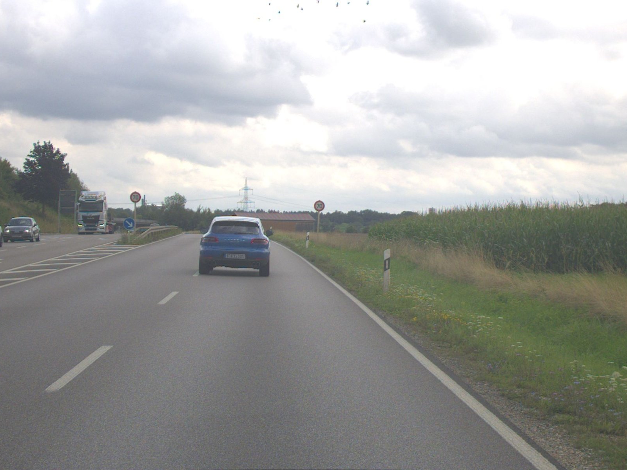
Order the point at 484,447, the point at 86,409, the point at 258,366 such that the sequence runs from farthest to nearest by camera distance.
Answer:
the point at 258,366 → the point at 86,409 → the point at 484,447

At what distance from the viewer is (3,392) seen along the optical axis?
11613mm

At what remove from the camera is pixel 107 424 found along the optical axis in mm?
10002

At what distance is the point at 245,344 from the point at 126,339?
1.51m

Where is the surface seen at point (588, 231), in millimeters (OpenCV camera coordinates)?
(8861, -123, 43374)

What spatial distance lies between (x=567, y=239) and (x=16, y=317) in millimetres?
26937

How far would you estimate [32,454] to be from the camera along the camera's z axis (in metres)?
8.71

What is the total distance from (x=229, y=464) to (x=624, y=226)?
36992mm

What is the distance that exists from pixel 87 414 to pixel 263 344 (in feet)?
19.8

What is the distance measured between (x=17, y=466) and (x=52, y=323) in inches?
439

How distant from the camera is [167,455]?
8695 mm

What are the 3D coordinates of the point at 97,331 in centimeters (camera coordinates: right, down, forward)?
(-287, 128, 1785)

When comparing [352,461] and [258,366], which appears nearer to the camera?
[352,461]

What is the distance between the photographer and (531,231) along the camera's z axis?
1721 inches

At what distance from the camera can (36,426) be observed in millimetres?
9723

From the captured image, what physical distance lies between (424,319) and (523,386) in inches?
323

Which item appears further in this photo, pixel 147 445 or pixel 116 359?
pixel 116 359

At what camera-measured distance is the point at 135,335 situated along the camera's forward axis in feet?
56.6

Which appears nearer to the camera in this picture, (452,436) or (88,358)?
(452,436)

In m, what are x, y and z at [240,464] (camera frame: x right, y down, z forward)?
(-0.46, 1.43, 8.39)

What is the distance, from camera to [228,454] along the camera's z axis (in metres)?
8.77

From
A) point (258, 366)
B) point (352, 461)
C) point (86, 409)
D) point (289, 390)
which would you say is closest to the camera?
point (352, 461)

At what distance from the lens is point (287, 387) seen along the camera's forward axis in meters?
12.4
